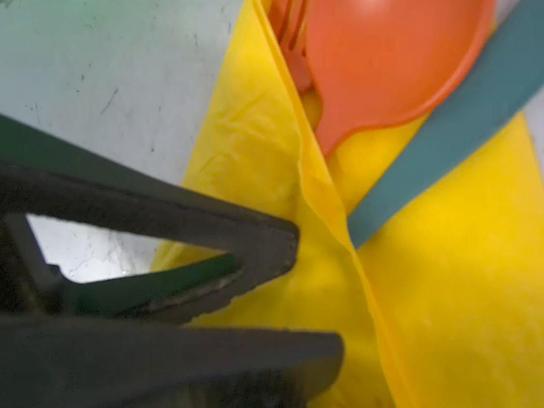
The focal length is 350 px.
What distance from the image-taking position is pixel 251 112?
0.320 ft

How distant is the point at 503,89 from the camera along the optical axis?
0.239 feet

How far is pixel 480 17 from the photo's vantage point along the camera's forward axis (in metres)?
0.068

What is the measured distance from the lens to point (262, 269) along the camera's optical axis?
0.294 ft

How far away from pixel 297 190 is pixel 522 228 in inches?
1.98

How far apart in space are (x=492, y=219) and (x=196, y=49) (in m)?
0.100

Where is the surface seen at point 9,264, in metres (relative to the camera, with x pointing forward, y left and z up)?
(0.070, 0.052, -0.011)

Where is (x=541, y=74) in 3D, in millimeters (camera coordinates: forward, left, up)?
(71, -55, 25)

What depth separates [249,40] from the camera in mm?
97

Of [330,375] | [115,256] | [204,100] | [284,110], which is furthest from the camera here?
[115,256]

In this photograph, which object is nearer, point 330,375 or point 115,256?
point 330,375

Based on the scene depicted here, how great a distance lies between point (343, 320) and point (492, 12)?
7.0 centimetres

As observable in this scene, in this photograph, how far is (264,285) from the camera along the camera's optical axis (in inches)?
3.83

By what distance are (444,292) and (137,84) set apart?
0.401ft

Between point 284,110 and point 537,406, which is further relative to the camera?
point 284,110

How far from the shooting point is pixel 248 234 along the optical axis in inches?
3.17

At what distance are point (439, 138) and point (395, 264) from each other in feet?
0.094

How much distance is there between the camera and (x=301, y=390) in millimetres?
66

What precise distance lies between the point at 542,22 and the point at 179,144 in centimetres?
10.2

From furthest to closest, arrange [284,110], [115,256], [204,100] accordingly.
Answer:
[115,256]
[204,100]
[284,110]

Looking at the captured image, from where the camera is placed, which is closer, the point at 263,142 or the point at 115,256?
the point at 263,142

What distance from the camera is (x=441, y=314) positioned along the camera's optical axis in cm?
7.8

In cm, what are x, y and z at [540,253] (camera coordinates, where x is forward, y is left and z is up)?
(7.0, -5.4, -0.9)
